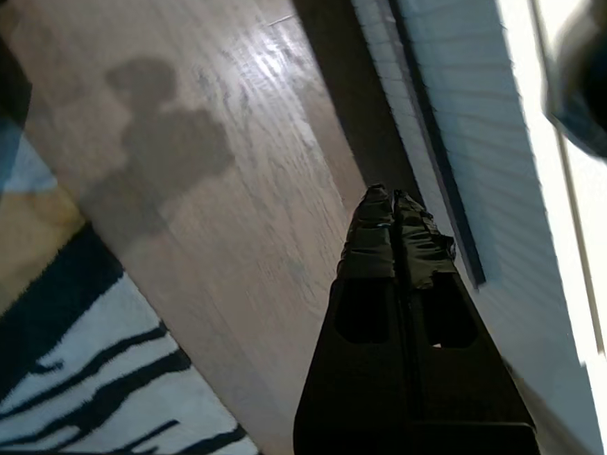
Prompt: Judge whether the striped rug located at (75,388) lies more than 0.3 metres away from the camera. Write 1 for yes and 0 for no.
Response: 1

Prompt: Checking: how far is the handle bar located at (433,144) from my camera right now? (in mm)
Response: That's 433 millimetres.

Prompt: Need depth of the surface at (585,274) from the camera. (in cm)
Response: 32.5 centimetres or so.

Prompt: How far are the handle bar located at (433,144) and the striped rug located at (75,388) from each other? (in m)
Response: 0.668 metres

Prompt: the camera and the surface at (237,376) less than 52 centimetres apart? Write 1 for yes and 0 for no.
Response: 0

